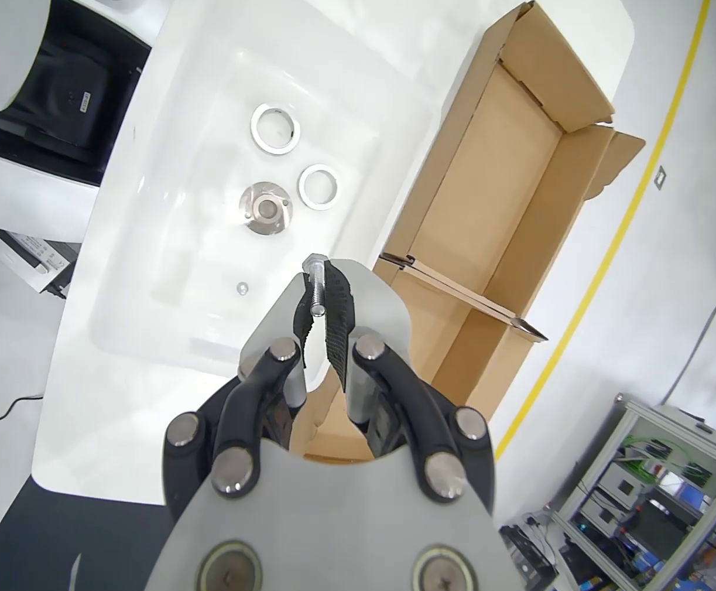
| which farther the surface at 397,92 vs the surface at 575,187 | the surface at 575,187 |
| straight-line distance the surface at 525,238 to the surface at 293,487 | 0.482 m |
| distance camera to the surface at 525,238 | 0.437 m |
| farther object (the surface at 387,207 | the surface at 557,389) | the surface at 557,389 |
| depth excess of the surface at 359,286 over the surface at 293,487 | 0.055 m |
